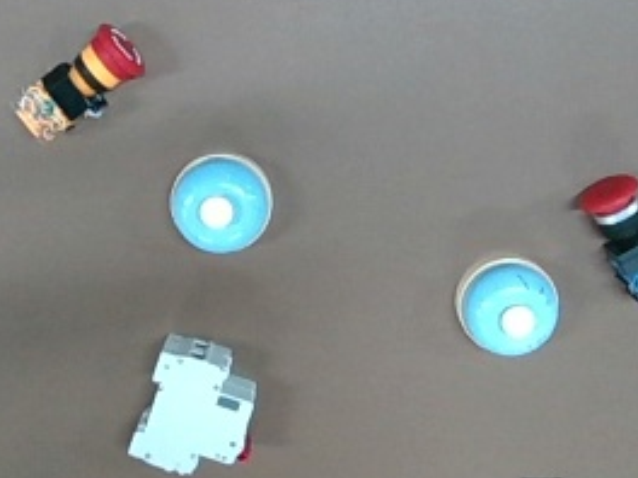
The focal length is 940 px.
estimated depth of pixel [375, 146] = 0.594 meters
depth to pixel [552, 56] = 0.580 meters
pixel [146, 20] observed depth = 0.573 meters
